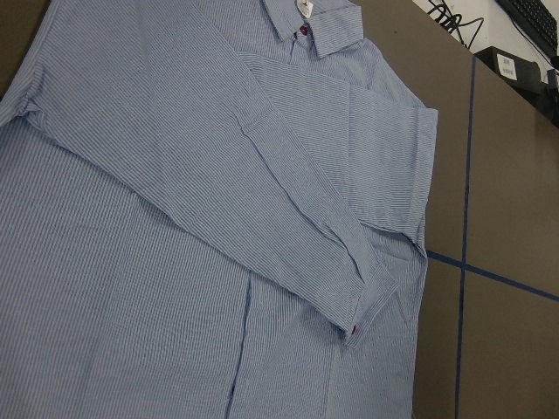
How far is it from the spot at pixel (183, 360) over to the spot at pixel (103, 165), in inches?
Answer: About 7.4 in.
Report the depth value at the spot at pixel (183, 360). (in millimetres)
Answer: About 372 mm.
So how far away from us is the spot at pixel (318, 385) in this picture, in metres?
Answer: About 0.459 m.
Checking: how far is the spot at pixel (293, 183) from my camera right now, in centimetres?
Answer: About 46.6 cm.
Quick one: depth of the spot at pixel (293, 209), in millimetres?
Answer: About 463 mm.
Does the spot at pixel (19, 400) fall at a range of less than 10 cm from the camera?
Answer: No.
